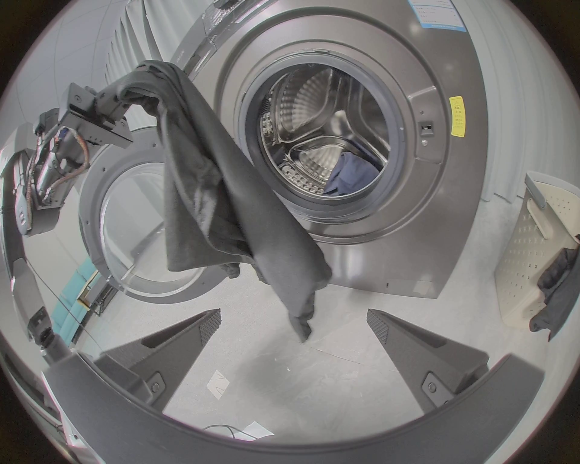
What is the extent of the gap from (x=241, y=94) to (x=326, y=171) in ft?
1.382

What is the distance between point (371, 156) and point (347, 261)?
348mm

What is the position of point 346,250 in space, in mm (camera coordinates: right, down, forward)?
(142, 48, 387)

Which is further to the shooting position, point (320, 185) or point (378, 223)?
point (320, 185)

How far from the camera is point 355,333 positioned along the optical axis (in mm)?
387

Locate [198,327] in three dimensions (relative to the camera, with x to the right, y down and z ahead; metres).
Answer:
(-0.052, 0.054, 0.072)

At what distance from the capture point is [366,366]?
12.02 inches

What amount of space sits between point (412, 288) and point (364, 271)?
152 millimetres

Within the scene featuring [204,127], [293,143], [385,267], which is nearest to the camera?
[204,127]

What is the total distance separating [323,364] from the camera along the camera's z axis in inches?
13.82

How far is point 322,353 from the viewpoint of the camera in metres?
0.377

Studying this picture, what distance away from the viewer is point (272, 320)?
1.703ft

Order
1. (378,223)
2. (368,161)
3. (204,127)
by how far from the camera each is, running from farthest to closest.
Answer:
(368,161) > (378,223) > (204,127)

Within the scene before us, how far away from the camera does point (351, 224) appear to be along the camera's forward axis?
337 millimetres

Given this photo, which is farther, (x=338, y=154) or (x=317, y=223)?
(x=338, y=154)

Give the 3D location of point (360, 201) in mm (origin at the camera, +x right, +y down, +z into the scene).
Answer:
(139, -61, 294)

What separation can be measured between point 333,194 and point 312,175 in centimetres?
15.9

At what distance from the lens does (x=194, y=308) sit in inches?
27.31

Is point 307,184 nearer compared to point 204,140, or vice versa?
point 204,140

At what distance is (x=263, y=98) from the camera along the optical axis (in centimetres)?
25.9

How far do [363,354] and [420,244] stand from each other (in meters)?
0.320

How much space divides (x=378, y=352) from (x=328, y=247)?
1.061 ft

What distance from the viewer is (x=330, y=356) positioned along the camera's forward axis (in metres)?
0.363
